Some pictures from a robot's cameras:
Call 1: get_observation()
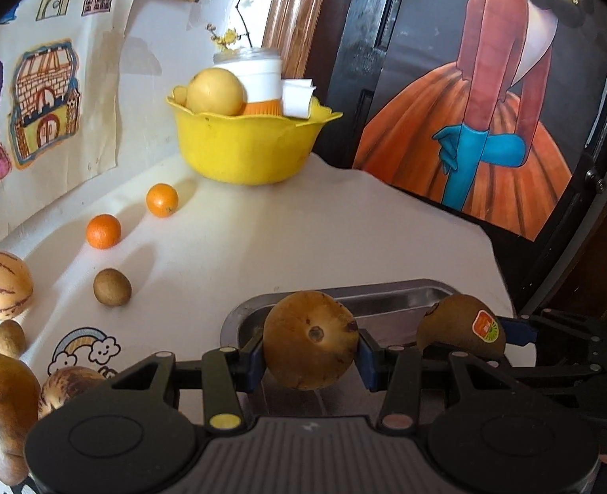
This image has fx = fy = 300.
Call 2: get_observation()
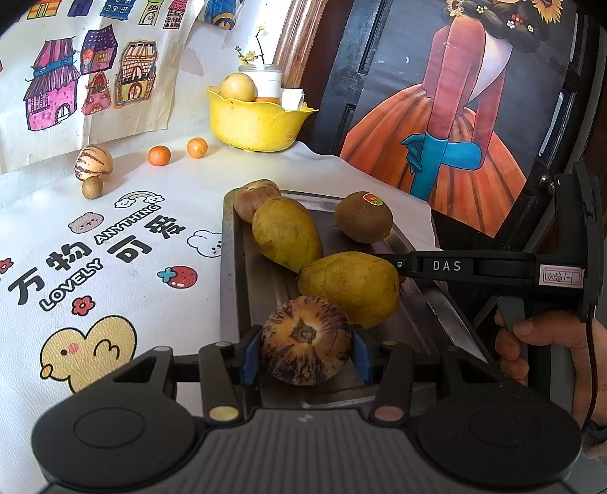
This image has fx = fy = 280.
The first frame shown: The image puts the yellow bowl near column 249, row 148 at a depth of 11 inches.
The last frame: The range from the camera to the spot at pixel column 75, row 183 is 10 inches.
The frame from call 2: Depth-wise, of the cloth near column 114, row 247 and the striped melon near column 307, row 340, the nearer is the striped melon.
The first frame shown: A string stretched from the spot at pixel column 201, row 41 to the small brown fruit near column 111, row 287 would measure 14 inches.
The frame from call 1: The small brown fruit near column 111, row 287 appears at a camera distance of 7 inches.
